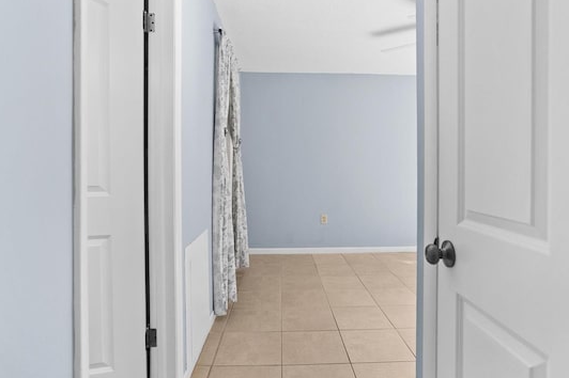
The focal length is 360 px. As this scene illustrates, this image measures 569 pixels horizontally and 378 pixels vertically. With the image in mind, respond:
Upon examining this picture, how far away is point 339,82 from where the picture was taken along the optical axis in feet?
16.4

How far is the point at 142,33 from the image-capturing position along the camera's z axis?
1.71 m

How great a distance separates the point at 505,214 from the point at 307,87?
4.50 metres

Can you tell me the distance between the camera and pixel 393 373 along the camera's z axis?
6.83 ft

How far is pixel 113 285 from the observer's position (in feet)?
5.66

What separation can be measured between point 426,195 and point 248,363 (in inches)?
64.8

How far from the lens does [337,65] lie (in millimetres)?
4662

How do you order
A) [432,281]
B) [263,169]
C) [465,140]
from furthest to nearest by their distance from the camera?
[263,169]
[432,281]
[465,140]

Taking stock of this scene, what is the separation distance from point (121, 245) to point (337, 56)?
3.46 metres

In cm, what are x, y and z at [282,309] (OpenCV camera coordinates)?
(-1, 100, 306)

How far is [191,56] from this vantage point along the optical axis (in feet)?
7.03

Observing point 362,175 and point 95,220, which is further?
point 362,175

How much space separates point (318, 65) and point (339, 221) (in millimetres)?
2129

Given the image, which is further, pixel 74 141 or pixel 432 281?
pixel 432 281

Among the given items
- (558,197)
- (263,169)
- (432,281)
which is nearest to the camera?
(558,197)

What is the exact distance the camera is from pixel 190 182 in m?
2.13

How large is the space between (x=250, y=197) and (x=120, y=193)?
334 centimetres

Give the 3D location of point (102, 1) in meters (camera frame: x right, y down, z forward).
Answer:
(-0.84, -0.87, 1.68)

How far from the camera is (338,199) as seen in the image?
5090mm

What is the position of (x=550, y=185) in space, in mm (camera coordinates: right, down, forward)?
(464, -7, 620)

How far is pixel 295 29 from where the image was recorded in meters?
3.50

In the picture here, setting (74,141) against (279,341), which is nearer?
(74,141)

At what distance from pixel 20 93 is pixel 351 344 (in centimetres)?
231
